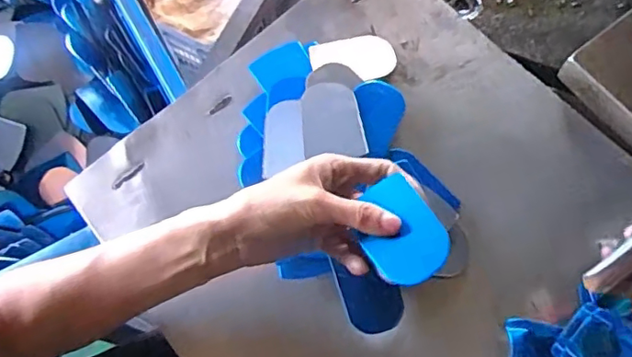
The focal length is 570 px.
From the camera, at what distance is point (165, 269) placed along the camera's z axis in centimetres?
35.2

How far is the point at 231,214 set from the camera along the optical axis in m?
0.339

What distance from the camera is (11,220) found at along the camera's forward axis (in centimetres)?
54.2

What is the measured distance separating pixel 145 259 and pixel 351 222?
0.131m

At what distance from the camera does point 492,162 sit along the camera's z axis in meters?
0.427

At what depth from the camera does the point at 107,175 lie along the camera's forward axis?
0.461m

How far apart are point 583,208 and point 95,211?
0.374 m

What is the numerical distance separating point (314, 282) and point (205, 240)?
97 mm

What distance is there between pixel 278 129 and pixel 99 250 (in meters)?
0.159

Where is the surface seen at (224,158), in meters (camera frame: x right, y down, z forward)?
(-0.074, -0.016, 0.456)

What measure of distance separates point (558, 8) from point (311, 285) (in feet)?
1.042

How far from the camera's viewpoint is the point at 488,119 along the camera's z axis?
44.2 centimetres

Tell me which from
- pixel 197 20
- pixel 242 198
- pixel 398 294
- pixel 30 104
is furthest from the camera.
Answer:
pixel 197 20

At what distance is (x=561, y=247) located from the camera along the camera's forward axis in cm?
40.9

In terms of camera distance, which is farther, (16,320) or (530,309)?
(530,309)

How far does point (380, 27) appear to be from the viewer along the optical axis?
483mm

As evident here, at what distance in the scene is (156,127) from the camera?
1.533 ft

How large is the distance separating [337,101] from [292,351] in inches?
7.42

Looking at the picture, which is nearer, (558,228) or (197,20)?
(558,228)

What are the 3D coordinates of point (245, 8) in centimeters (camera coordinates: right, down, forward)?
(-9.3, -22.4, 74.7)

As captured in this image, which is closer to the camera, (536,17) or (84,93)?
(536,17)

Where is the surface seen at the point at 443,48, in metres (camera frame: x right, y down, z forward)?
(0.106, -0.109, 0.473)

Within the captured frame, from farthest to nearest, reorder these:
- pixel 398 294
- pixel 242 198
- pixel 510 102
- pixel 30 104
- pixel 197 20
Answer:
1. pixel 197 20
2. pixel 30 104
3. pixel 510 102
4. pixel 398 294
5. pixel 242 198
